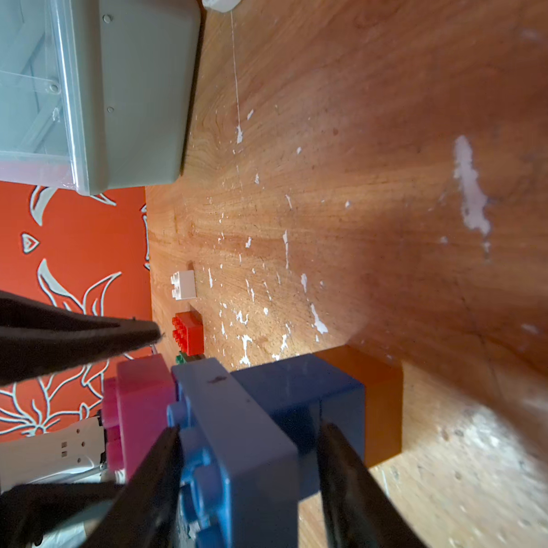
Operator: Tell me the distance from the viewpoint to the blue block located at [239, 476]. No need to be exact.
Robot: Close to 3 inches.
